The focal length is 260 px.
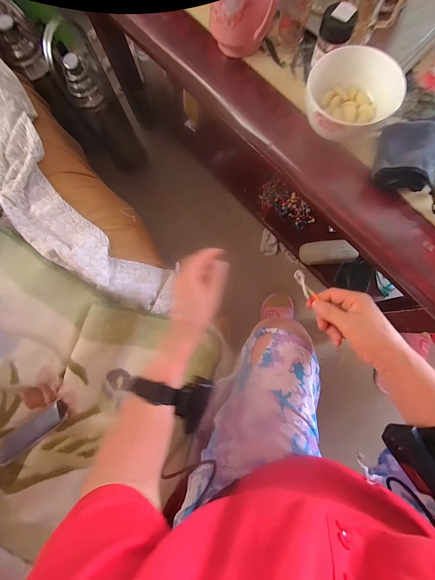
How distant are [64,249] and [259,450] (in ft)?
1.466

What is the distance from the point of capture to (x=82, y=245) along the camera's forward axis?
449 mm

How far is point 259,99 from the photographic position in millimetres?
492

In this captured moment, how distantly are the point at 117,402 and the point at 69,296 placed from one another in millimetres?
204

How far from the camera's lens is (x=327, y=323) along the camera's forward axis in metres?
0.371

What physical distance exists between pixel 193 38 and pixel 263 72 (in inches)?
5.97

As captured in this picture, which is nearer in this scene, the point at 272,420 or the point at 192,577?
the point at 192,577

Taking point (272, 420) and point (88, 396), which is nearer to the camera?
point (272, 420)

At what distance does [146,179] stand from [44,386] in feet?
2.708

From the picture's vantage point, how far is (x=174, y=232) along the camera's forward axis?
1151mm

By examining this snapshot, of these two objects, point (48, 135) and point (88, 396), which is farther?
point (48, 135)

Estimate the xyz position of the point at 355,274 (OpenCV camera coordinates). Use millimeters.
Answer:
(385, -42, 722)

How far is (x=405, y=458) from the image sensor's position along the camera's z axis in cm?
27.9

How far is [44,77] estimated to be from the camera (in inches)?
30.07

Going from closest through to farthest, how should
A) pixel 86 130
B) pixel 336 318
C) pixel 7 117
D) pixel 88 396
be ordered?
pixel 336 318
pixel 88 396
pixel 7 117
pixel 86 130

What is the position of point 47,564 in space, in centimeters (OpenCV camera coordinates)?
(-12.9, 20.8, 19.5)

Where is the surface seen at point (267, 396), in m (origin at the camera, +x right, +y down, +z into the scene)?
(0.074, 0.159, 0.384)

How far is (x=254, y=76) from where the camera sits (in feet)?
1.556

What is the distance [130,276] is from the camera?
479 millimetres

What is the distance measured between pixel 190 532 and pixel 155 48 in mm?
752

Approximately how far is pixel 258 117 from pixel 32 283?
52.3 centimetres

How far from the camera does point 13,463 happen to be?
460mm

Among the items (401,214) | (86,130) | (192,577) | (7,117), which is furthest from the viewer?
(86,130)
